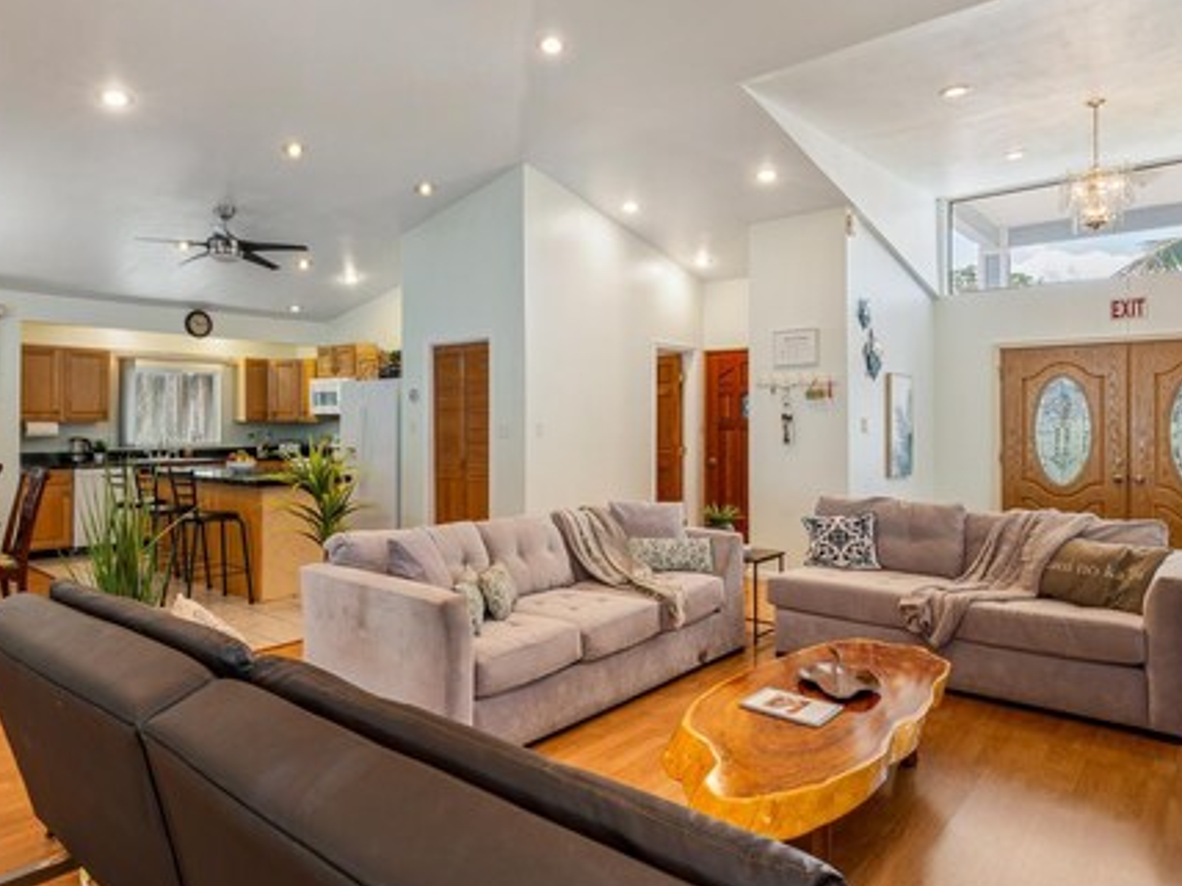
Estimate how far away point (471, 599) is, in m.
3.39
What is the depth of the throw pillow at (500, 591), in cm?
349.0
